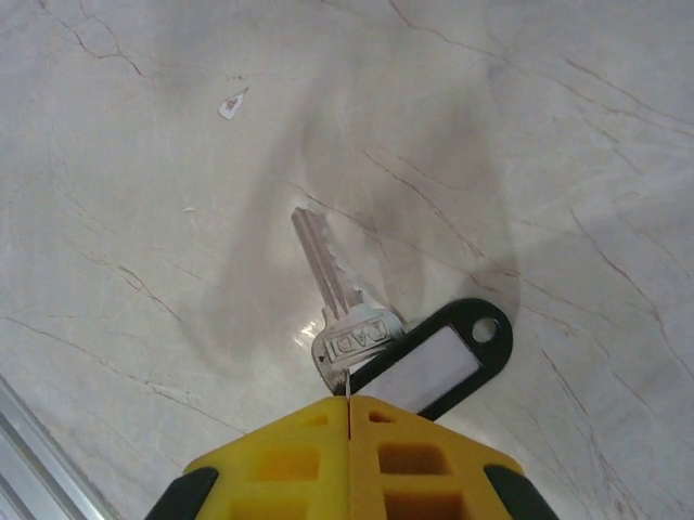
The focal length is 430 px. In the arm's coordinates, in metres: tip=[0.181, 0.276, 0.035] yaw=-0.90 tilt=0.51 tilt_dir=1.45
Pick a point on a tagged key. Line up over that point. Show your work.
Tagged key: at (331, 294)
Going straight down, the gripper lands at: (372, 392)
Gap right in the image ≈ -0.014 m
Gap up in the image ≈ 0.023 m
Image right, in the arm's axes = (cos(yaw), sin(yaw)) = (cos(-0.90), sin(-0.90)) = (0.622, -0.783)
Image up, in the arm's axes = (-sin(yaw), cos(yaw)) = (0.783, 0.622)
Move = gap right * image right + gap up * image up = -0.014 * (0.622, -0.783) + 0.023 * (0.783, 0.622) = (0.009, 0.025) m
New position = tip + move = (0.181, 0.276) + (0.009, 0.025) = (0.190, 0.301) m
Length of the move = sqrt(0.009^2 + 0.025^2) = 0.027 m
Lined up to begin with (within 0.02 m)? 0.027 >= 0.02, so no
